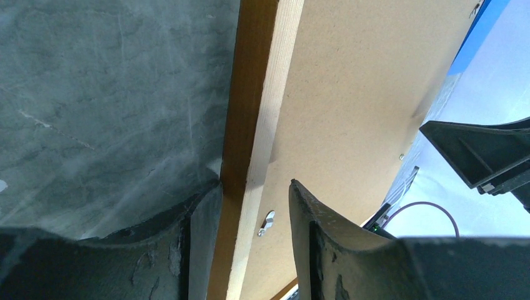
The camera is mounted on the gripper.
How far ahead along the tool axis is the board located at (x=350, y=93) from the TCP? Report lengths in inches. Leave out the unit.
2.9
How far does the board sit to either side of the jaws? Report lengths in inches. Leave out the unit. Count right as positive.
2.6
What's the sideways correction so the jaws line up with the small metal clip? Report lengths in inches. Leave out the unit. Positive means right.
0.3
